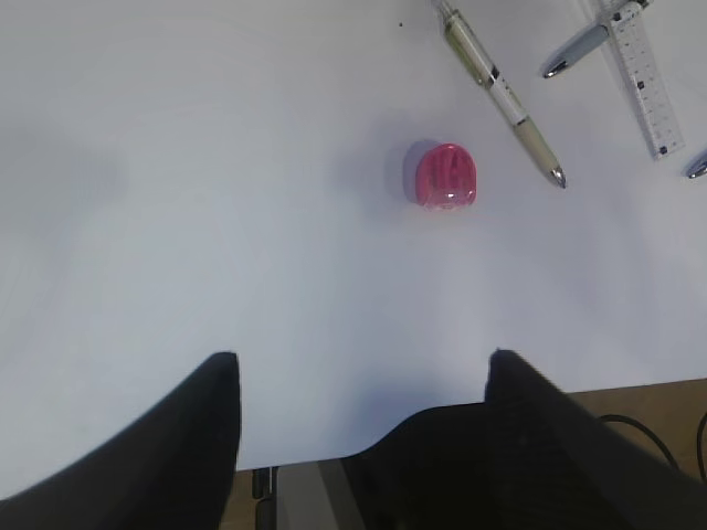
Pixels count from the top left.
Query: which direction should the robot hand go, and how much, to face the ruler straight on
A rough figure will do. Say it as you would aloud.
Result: Right twenty centimetres and up five centimetres.
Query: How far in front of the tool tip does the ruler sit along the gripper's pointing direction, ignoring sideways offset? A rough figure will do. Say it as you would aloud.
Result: Thirty-one centimetres.
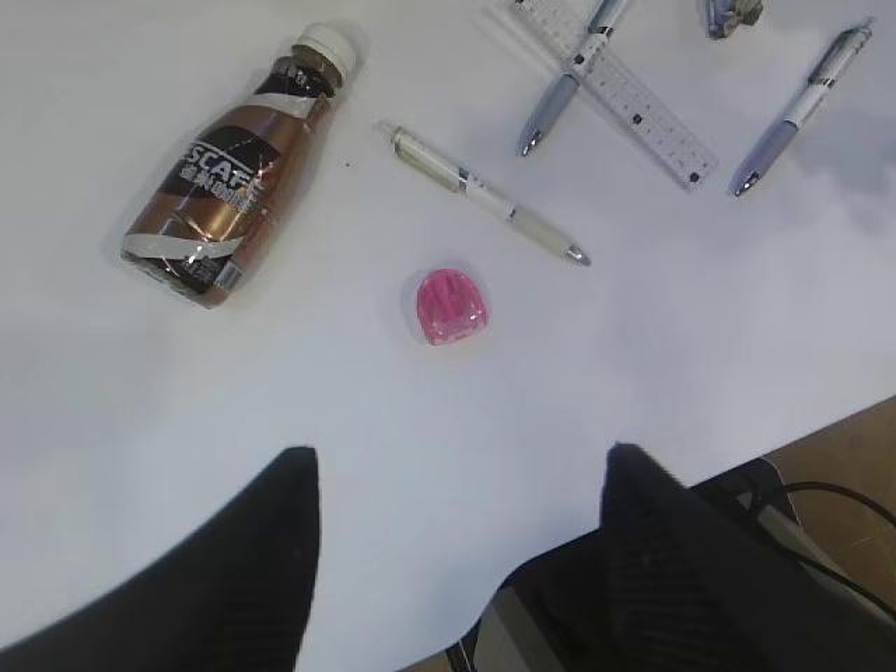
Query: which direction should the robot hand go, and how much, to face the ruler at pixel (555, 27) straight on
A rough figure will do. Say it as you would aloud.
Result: Right six centimetres and up eight centimetres.
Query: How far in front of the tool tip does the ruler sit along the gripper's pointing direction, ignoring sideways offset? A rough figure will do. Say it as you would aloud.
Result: Thirty-six centimetres.
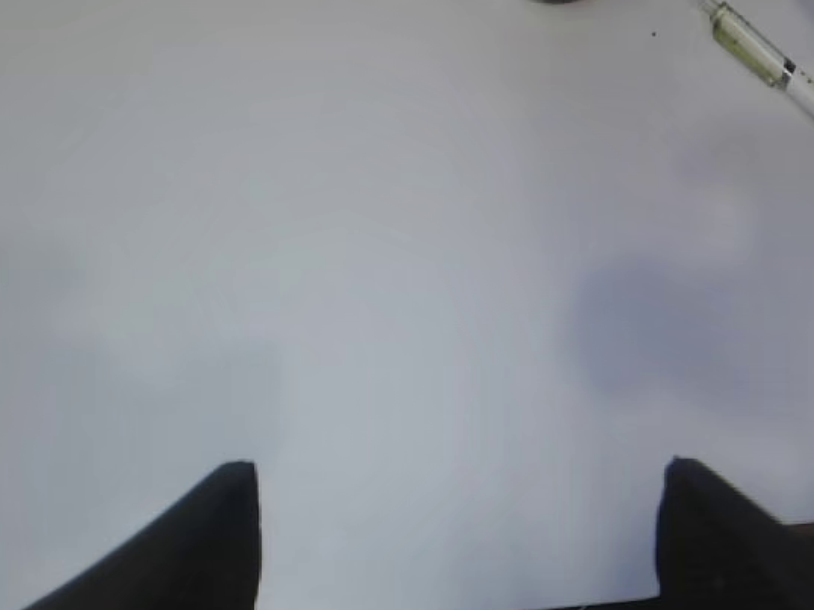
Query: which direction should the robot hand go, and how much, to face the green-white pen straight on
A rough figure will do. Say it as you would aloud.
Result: Right fourteen centimetres and up seven centimetres.
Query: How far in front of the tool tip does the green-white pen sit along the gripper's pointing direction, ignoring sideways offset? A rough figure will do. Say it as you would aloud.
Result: Thirty-one centimetres.
